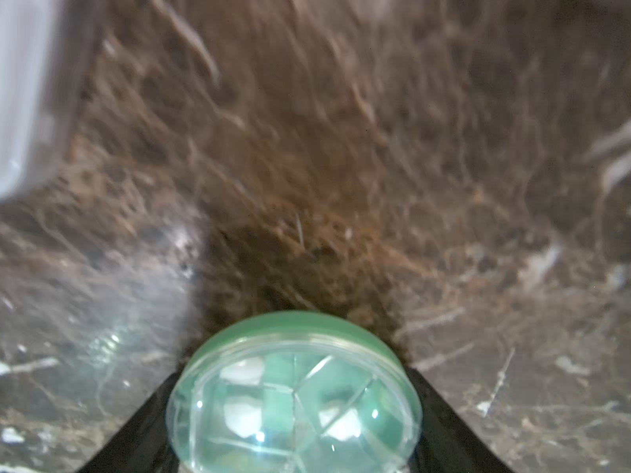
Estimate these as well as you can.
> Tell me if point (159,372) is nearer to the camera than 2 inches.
No.
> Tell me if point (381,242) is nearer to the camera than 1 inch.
No.
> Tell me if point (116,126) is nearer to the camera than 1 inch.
No.
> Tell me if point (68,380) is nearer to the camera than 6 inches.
Yes.
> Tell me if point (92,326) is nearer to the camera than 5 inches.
Yes.
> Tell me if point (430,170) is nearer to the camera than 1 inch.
No.
